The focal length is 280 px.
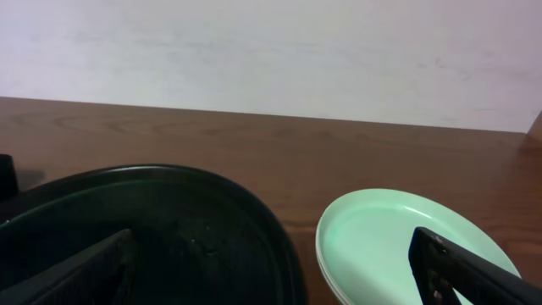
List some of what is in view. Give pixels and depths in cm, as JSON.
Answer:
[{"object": "pale-mint plates", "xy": [398, 237], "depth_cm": 31.2}, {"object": "black tray", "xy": [169, 221], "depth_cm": 32.2}, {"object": "white wall", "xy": [271, 51], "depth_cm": 55.1}, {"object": "wood table", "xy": [295, 145], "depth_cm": 50.7}]

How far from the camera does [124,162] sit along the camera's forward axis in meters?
0.426

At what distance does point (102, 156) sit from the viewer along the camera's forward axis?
437 millimetres

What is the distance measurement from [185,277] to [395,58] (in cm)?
53.3

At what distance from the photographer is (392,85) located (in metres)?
0.573

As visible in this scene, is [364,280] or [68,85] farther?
[68,85]

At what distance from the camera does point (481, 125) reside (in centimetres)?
60.6

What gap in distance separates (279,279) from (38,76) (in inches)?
27.08

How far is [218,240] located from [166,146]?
23.5 centimetres

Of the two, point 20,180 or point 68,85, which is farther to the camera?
point 68,85

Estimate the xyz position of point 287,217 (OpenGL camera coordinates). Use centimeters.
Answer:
(2.4, -8.3, -34.5)

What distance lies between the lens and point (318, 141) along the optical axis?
1.713 ft

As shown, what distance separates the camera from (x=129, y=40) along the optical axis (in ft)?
1.813

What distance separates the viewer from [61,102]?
2.009 ft

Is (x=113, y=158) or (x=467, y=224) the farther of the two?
(x=113, y=158)

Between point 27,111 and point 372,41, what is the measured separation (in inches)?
28.25

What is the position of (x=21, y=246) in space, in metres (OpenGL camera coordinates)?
(-0.254, -0.097, -0.280)

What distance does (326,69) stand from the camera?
56.3 cm
